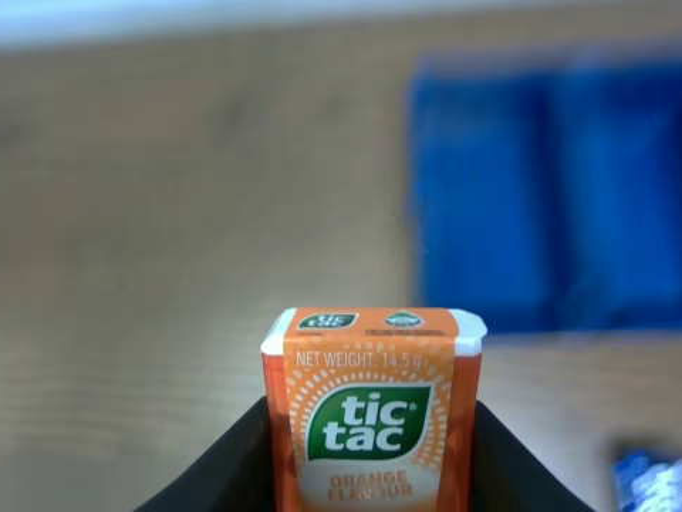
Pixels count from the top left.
(1) Order the orange box seen at x=372, y=413 and the surface at x=220, y=411 by distance to the camera: which is closest?
Solution: orange box seen at x=372, y=413
(2) What's the depth to the surface at x=442, y=352? In cm, please. A rough figure will do.
Solution: 7
(3) For this image, is the camera closer to the surface at x=365, y=263 or not, when compared with the surface at x=98, y=86? True or false?
Solution: True
(4) Roughly how far is the surface at x=98, y=86 from the surface at x=442, y=352 in the actual scene? In cm, please. A rough figure will do.
Solution: 44
(5) I'd like the distance from the camera to the surface at x=277, y=232. In cm, please. A rough figure will do.
Solution: 36
(6) I want to know how far the surface at x=628, y=98 is from the orange box seen at x=372, y=413. In cm, please. A rough figure will do.
Solution: 38
(7) What depth would a depth sensor at the camera report for the surface at x=628, y=98? In cm, please. A rough figure will do.
Solution: 34
